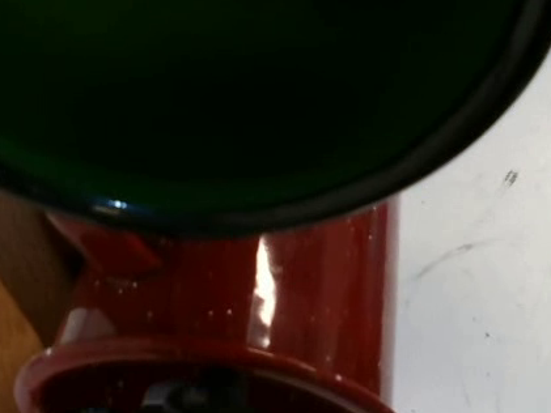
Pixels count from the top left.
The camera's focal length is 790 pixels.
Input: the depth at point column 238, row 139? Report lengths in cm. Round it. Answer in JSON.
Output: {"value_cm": 12}
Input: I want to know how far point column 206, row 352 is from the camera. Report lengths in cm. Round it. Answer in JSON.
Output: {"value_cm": 16}
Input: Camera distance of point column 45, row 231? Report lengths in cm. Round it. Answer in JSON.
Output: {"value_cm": 19}
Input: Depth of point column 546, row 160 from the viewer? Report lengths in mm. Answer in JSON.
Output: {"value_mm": 345}
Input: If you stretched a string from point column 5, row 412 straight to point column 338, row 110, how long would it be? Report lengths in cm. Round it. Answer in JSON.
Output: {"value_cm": 21}
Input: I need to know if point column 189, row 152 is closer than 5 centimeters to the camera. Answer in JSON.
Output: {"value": false}
